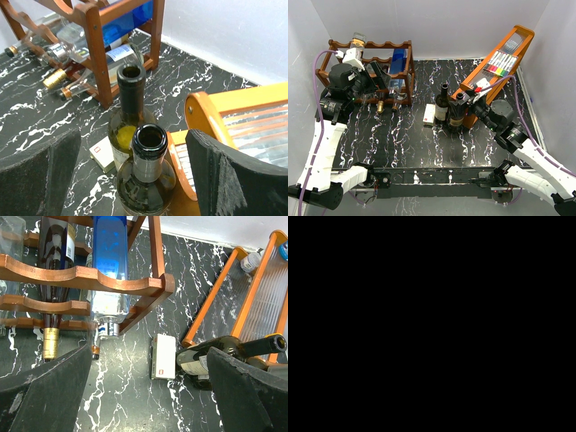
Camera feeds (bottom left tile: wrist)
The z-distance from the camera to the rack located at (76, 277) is 9.3 inches.
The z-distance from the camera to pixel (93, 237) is 13.4 inches.
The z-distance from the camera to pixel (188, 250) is 27.3 inches.
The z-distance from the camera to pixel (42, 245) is 16.9 inches.
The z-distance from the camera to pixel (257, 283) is 20.9 inches.
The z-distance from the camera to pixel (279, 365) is 13.9 inches.
